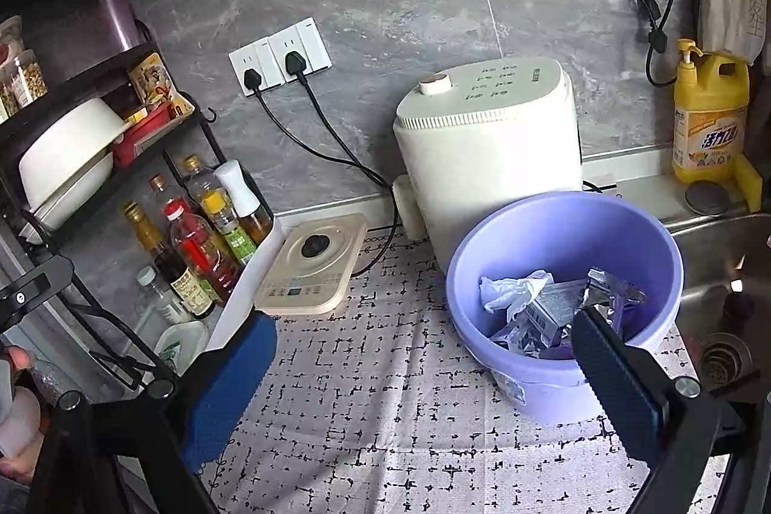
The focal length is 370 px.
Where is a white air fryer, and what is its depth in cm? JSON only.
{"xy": [487, 134], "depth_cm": 34.8}
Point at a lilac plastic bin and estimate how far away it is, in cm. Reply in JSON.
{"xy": [565, 233], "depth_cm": 36.2}
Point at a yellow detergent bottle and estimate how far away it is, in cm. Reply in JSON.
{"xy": [713, 90], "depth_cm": 41.5}
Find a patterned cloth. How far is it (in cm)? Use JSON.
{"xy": [376, 452], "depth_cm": 33.8}
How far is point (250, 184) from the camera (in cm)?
68.3
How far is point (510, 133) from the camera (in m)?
0.344
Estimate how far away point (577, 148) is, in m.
0.387
